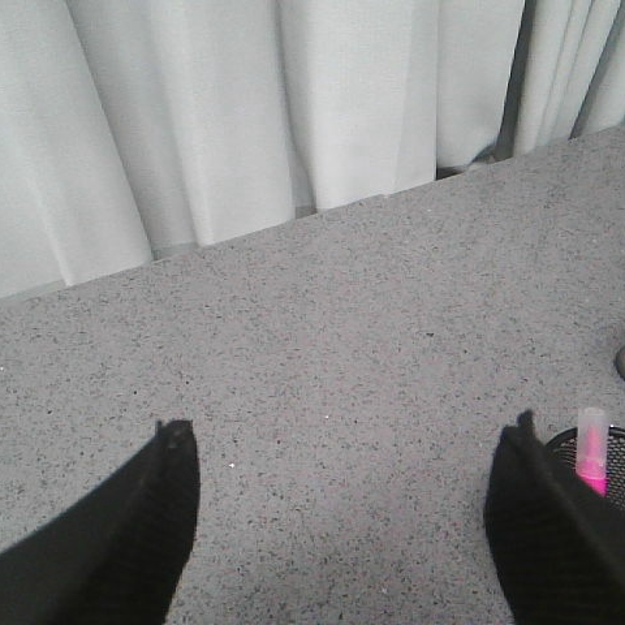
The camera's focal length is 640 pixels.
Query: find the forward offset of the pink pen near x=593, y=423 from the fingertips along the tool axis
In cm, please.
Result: 18.9 cm
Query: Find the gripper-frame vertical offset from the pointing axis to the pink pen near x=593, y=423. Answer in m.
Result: 0.112 m down
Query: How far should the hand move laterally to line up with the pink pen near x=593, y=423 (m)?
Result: 0.129 m right
